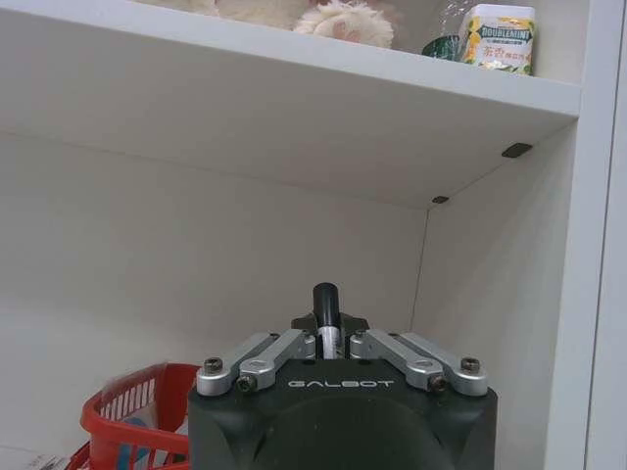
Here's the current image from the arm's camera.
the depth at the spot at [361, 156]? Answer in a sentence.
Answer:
The distance between the lens and the spot at [361, 156] is 0.306 m.
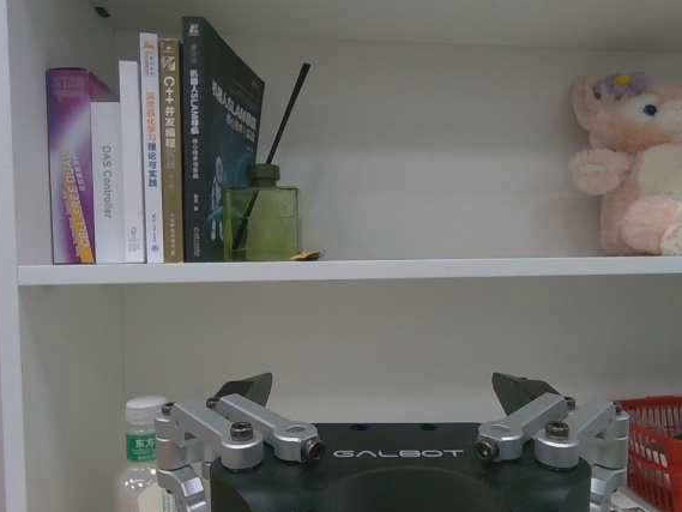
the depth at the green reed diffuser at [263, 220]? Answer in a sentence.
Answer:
The distance between the lens and the green reed diffuser at [263, 220] is 0.572 m.
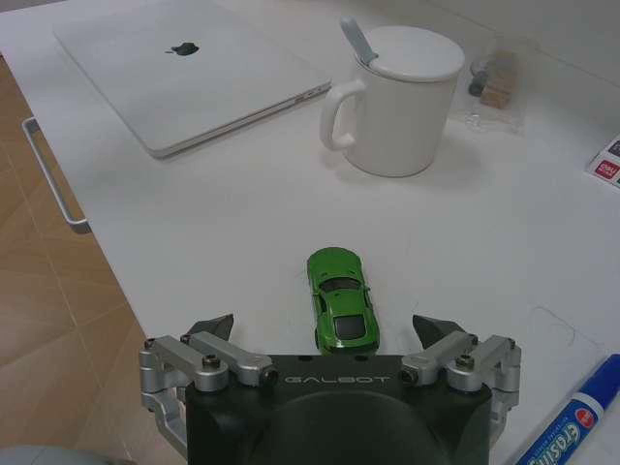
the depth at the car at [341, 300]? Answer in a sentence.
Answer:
The distance between the lens and the car at [341, 300] is 0.234 m.
